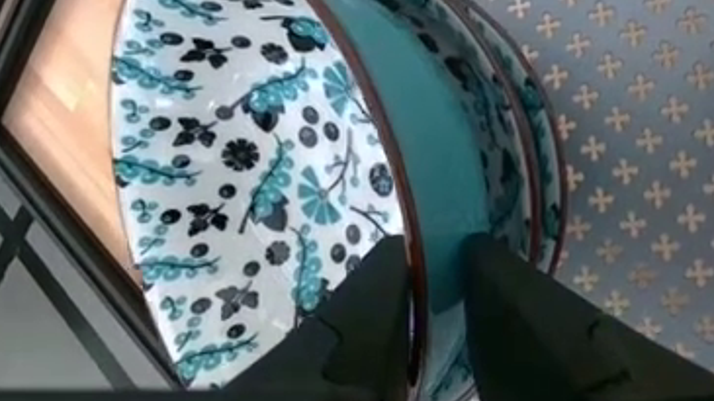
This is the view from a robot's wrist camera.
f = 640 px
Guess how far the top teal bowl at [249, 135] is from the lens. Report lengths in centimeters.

18.4

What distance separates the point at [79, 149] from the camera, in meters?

0.520

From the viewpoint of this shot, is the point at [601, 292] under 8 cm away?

no

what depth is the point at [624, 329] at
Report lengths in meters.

0.071

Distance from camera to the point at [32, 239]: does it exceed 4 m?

no

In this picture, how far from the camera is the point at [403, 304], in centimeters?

8.2

